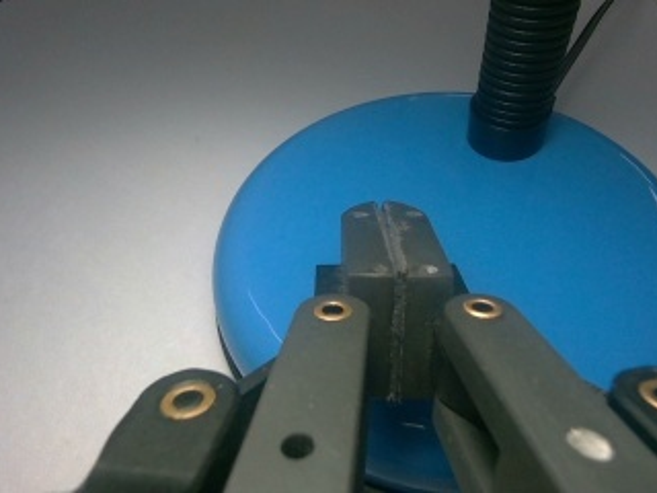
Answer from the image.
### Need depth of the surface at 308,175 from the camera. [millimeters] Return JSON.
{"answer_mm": 142}

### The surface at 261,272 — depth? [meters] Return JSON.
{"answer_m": 0.122}

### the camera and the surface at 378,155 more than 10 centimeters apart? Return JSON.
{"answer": true}

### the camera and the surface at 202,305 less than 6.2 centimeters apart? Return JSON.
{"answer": false}

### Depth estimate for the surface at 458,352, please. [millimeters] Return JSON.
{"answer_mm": 67}

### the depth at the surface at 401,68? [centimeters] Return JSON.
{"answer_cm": 21.9}

